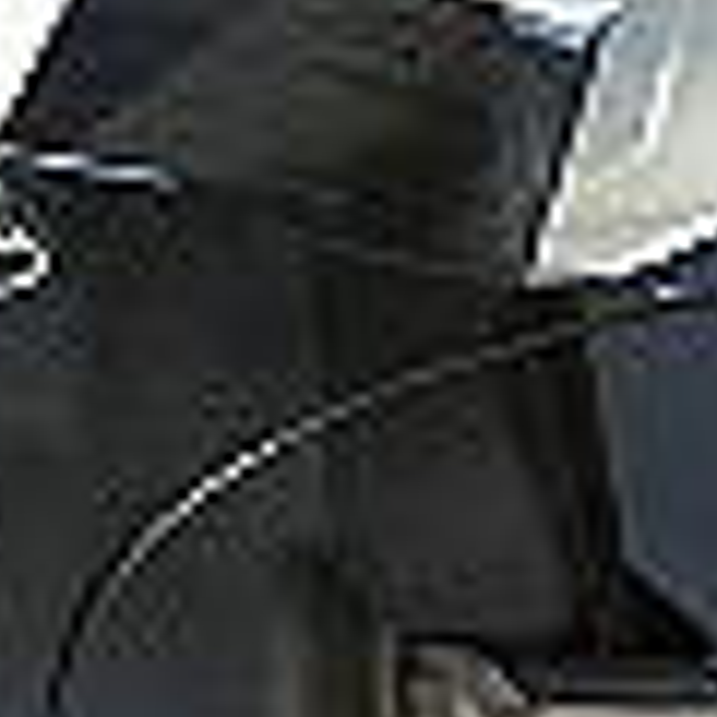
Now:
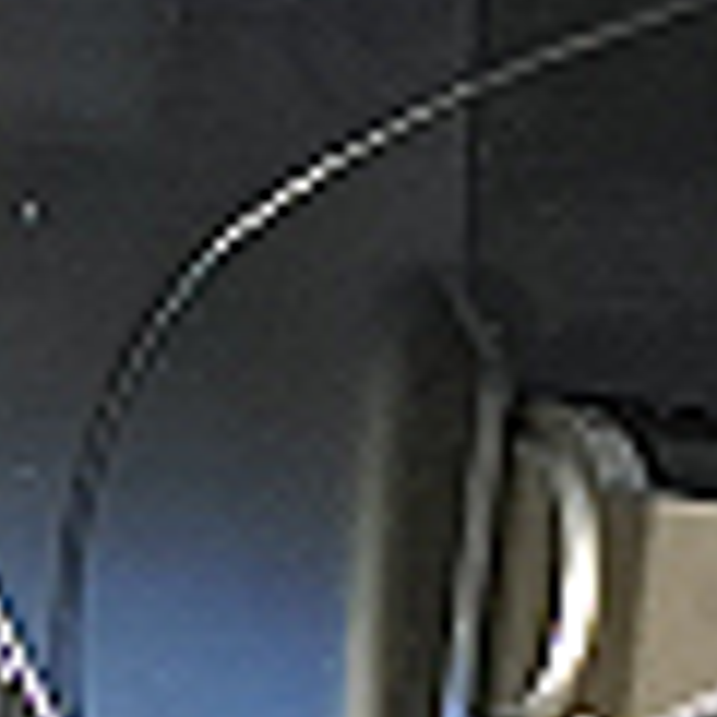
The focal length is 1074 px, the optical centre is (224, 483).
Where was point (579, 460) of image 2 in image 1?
[468, 688]
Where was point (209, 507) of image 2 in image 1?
out of view
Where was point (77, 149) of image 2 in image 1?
[20, 461]
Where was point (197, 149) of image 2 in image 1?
[117, 457]
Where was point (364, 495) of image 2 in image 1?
out of view
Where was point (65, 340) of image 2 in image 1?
[20, 625]
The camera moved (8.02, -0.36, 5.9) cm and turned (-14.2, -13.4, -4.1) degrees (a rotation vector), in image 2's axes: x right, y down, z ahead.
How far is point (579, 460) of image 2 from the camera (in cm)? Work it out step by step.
In image 1: (468, 688)
Lens distortion: small
Without the rotation = (468, 688) rotated by (14.2, 13.4, 4.1) degrees = (739, 452)
Shift in x = 739 - 579 = 160 px
Pixels from centre = 739 - 224 = 515 px
Depth = (focal length * move right - pixels from centre * move ahead) / shift = (1074 * 8.02 - 515 * 5.9) / 160 = (8613.48 - 3038.5) / 160 = 5574.98 / 160 = 34.8 cm
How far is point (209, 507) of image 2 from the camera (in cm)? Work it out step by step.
In image 1: out of view, so can't triangulate
Depth ~ 40.4 cm
